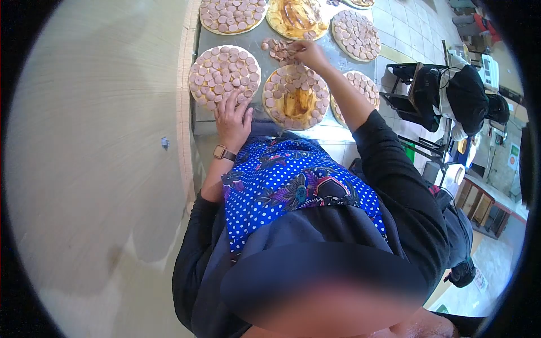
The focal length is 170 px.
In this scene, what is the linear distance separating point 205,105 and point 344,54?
48.0 cm

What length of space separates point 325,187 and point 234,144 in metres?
0.26

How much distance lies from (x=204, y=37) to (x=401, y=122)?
1.90m

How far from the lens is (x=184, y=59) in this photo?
15.57 inches

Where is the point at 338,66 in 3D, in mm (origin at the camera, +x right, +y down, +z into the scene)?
(225, -329, 466)

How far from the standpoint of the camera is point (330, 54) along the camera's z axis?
45.1cm

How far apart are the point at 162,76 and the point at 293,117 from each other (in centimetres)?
37.6

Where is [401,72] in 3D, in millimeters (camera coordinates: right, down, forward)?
(1354, -970, 1186)

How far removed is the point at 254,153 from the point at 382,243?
0.42 m

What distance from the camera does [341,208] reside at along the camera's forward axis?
0.636 feet

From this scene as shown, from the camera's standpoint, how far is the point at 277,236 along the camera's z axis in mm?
206

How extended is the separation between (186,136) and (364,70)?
64.2cm

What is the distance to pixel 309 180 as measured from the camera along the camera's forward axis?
0.759 ft

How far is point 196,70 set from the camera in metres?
0.41

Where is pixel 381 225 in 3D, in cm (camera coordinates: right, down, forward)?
(13.8, 7.3, 17.3)

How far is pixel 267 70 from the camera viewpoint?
0.46 meters

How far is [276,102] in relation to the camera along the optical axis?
0.47 meters

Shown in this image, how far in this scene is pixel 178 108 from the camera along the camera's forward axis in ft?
1.47
